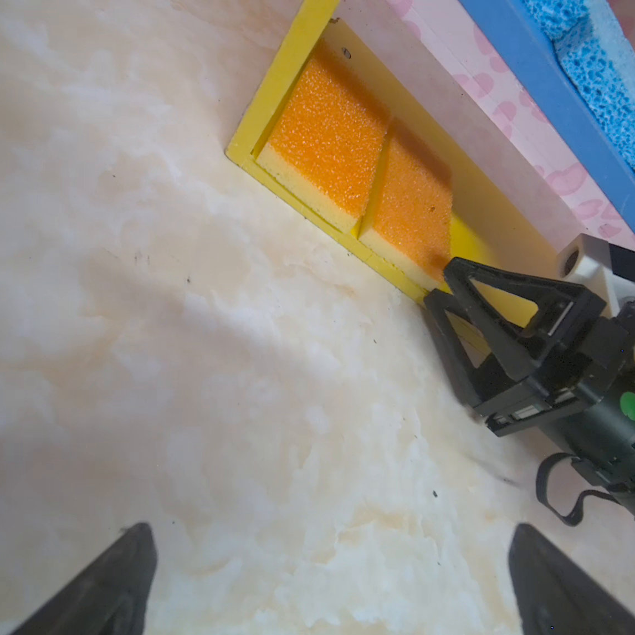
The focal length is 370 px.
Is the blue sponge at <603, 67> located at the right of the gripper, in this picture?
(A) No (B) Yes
B
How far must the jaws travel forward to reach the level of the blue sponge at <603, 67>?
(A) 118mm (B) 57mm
A
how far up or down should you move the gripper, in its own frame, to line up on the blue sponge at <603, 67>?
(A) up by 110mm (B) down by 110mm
A
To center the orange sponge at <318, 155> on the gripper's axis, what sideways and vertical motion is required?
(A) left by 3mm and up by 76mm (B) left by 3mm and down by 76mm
A
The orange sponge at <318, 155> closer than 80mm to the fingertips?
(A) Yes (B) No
B
